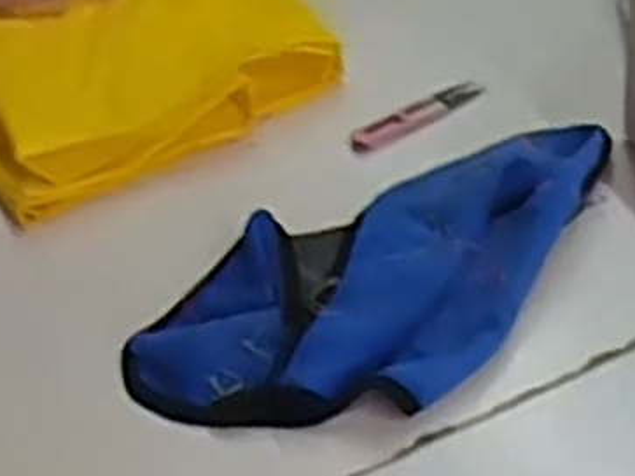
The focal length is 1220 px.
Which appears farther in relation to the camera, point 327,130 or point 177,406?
point 327,130

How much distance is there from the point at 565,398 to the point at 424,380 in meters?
0.077

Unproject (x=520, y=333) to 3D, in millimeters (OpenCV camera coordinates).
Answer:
(115, 54, 689)

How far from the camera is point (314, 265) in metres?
0.723

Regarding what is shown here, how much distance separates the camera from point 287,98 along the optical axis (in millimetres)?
863

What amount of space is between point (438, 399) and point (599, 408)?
0.086m

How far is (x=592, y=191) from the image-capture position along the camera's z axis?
752mm

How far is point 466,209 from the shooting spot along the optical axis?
72.0 centimetres

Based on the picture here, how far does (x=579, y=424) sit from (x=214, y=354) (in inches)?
8.26

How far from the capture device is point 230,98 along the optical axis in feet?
2.788

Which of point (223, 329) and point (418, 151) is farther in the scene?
point (418, 151)

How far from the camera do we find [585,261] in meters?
0.721

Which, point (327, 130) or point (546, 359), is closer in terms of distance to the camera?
point (546, 359)

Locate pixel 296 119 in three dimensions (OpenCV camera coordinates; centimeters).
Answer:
(-1.4, -8.2, 85.3)

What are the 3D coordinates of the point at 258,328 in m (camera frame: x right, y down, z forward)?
(-0.034, 0.051, 0.702)

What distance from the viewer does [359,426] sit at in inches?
25.92

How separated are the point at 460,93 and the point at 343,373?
0.901ft

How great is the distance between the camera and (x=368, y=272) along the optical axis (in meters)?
0.711

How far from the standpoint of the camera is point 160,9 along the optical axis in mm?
987

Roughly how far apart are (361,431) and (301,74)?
11.89 inches

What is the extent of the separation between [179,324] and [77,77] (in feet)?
0.837
